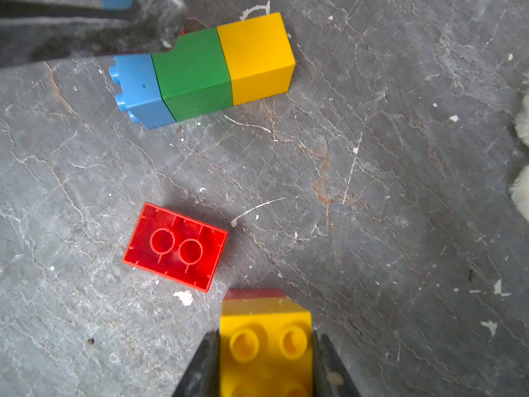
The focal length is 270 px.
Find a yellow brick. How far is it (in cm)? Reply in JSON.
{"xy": [254, 40], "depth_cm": 15.4}
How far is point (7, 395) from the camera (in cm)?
14.9
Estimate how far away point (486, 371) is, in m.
0.173
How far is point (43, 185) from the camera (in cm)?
16.5
